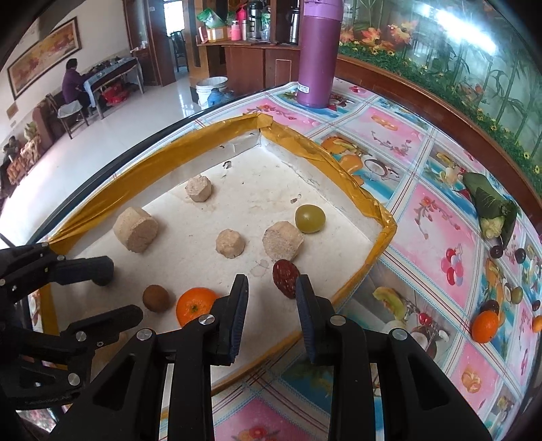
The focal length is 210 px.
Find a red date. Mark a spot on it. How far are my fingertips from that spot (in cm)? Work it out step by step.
Where the fingertips would meet: pixel (271, 283), depth ≈ 12.9 cm
Red date: pixel (286, 277), depth ≈ 14.2 cm
Forward = object depth − fingertip depth = 14.2 − 12.9 = 1.3 cm
Right of the fingertips ≈ 1.1 cm
Down from the fingertips ≈ -0.1 cm
Straight-line distance = √(forward² + right² + down²) = √(1.3² + 1.1² + (-0.1)²) = 1.7 cm
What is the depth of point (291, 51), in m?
0.952
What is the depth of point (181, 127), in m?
0.275
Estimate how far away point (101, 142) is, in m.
1.726
